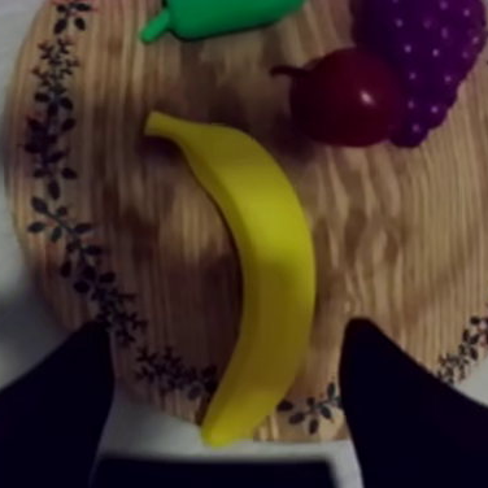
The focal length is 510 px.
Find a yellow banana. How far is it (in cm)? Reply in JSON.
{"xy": [264, 260], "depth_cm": 20.2}
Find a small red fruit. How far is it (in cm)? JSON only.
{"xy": [348, 96], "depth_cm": 20.9}
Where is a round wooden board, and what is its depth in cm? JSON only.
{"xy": [421, 247], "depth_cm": 25.6}
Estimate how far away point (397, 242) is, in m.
0.254
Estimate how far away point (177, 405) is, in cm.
21.8
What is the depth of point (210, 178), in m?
0.210
